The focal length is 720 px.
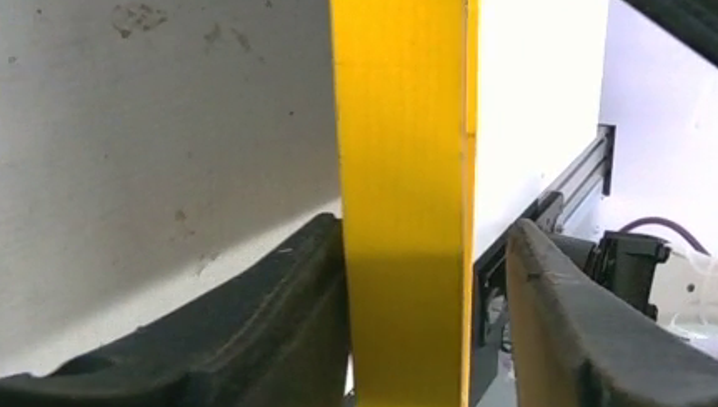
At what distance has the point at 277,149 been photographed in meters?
0.319

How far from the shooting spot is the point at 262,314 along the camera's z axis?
95 millimetres

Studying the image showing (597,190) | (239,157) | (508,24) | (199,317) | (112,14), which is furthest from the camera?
(597,190)

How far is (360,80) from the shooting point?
0.355ft

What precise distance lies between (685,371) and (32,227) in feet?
0.672

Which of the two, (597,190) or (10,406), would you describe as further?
(597,190)

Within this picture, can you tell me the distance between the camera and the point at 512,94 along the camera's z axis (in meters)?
0.548

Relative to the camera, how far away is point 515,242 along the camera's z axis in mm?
125

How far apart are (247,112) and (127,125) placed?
0.193 feet

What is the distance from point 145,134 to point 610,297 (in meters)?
0.195

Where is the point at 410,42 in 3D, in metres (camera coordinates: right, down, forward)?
(0.008, -0.024, 0.105)

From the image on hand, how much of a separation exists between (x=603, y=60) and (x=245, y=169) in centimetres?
64.5

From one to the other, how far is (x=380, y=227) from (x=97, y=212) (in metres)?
0.157

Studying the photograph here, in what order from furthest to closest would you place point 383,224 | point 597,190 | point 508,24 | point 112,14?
point 597,190
point 508,24
point 112,14
point 383,224

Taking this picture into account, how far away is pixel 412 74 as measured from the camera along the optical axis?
0.106m

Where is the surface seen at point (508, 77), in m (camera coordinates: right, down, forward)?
(0.115, -0.096, 0.536)

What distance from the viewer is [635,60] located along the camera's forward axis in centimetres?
80.9

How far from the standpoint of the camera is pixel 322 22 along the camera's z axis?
1.070ft

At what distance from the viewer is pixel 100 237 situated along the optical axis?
9.84 inches

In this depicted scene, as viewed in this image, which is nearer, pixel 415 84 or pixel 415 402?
pixel 415 84

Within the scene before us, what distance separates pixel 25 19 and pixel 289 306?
0.154 meters

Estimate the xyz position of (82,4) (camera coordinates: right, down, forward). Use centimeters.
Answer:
(-8.2, -6.0, 22.5)

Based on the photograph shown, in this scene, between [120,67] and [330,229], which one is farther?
[120,67]
